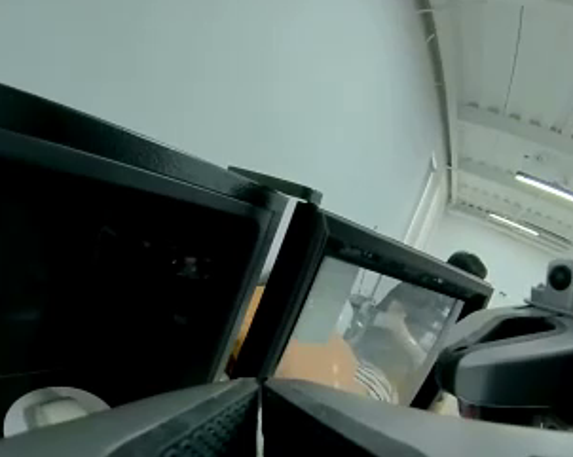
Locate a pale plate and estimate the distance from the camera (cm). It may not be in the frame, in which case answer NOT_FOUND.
(52, 412), 24.6 cm
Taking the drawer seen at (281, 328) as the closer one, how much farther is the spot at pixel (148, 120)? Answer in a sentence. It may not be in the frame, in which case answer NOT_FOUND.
NOT_FOUND
